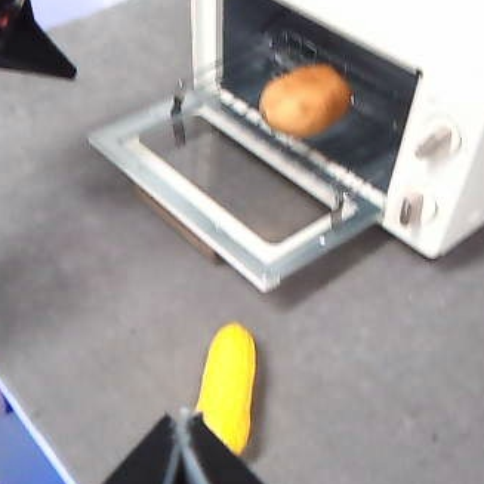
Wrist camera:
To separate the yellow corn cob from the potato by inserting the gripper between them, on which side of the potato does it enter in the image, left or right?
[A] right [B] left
[B] left
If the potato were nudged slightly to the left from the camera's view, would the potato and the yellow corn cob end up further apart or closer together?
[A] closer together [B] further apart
[A] closer together
